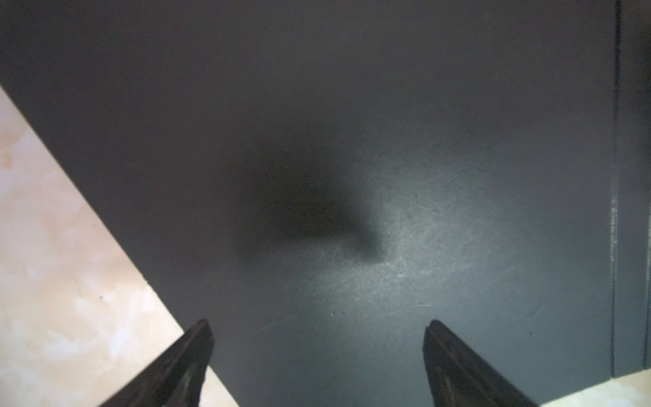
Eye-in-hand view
What's the distance to pixel [189, 170] from the camera position? -> Roughly 0.101 m
In the actual world, pixel [189, 170] is how far from pixel [271, 90]? -> Roughly 0.049 m
the depth at pixel [271, 90]? -> Roughly 0.094 m
How far off is pixel [112, 129] from whoever took this picture? -> Roughly 0.095 m
